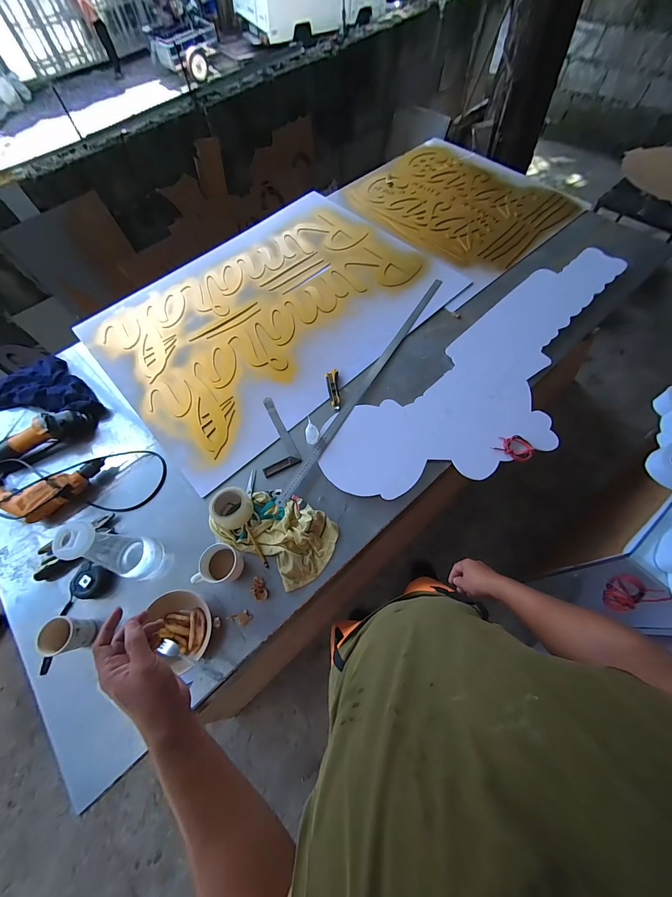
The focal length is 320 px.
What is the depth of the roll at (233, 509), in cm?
84.1
